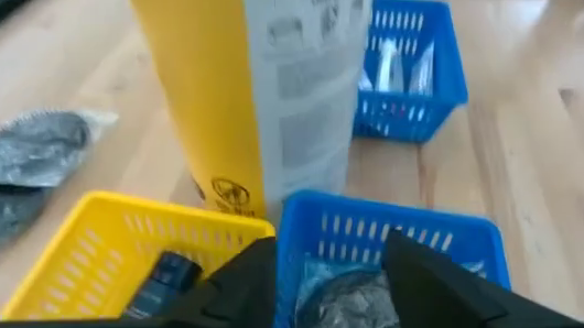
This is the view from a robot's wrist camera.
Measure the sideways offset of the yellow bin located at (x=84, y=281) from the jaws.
13.0 centimetres to the left.

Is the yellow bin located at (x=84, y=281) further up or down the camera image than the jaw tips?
Down.

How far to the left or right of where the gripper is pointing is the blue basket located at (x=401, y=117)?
7.1 centimetres to the right.

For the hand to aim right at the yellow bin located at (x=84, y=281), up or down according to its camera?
Down.

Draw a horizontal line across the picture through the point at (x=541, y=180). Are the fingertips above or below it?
Below.

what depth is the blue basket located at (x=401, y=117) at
27.5 centimetres.

